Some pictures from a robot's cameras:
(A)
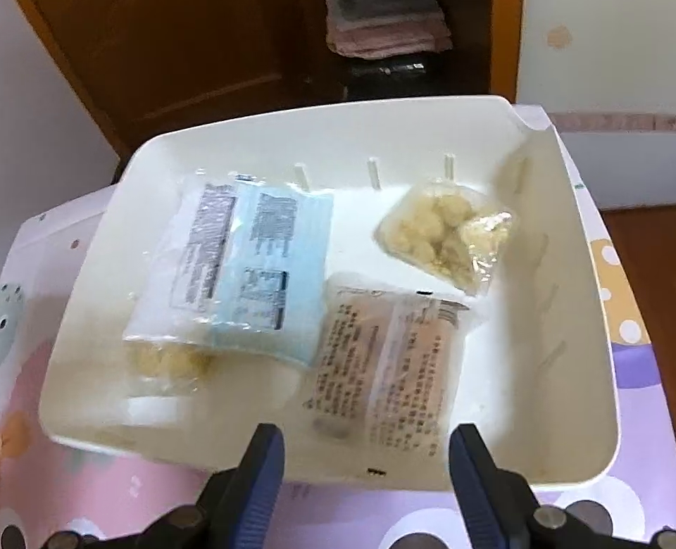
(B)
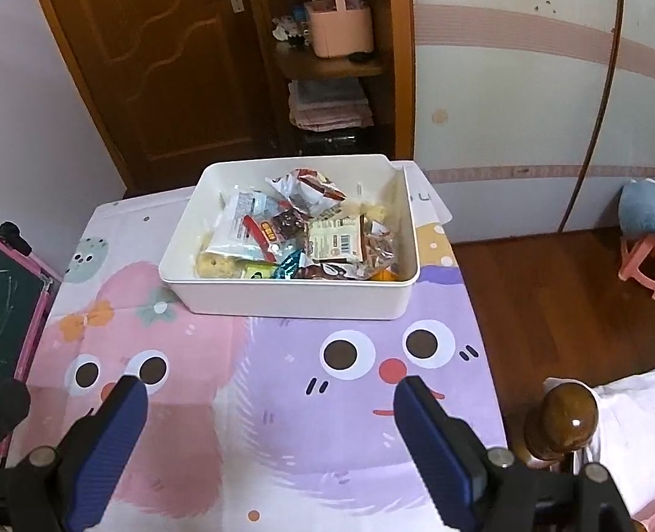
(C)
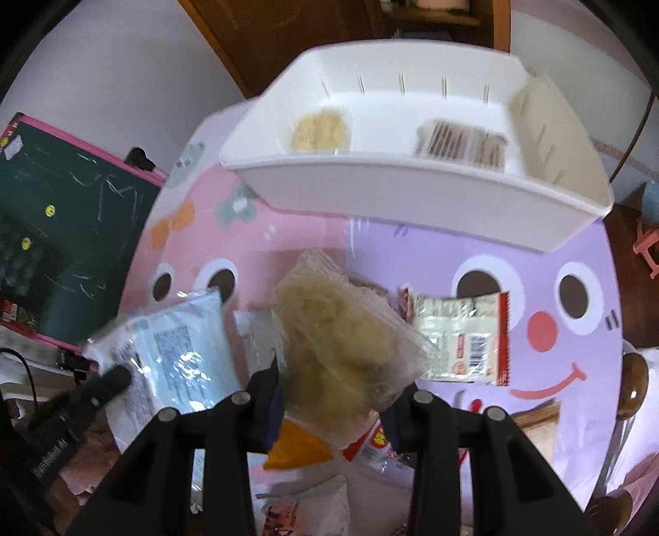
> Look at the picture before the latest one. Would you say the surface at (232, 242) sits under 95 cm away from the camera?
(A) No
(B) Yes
B
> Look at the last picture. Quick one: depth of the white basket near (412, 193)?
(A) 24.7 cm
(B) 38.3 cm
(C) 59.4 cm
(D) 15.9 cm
D
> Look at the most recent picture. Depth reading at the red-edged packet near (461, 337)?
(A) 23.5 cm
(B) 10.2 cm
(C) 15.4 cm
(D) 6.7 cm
C
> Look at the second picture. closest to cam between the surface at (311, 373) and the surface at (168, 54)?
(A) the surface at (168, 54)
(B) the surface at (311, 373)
B
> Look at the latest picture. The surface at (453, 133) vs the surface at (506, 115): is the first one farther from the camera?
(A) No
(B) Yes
A
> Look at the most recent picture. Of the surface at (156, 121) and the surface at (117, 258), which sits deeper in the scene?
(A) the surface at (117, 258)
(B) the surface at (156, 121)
B
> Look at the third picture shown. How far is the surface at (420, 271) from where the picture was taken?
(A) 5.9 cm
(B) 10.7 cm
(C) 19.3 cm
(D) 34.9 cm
C
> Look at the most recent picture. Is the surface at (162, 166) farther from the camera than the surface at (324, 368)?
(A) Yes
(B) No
A
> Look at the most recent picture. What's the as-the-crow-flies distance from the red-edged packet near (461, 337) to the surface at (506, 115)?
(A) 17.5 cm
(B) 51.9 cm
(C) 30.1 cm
C
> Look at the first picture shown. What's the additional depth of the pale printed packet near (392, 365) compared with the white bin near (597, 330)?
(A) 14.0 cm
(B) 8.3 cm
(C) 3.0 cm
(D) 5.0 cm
D
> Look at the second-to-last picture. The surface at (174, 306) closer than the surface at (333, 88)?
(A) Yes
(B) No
A
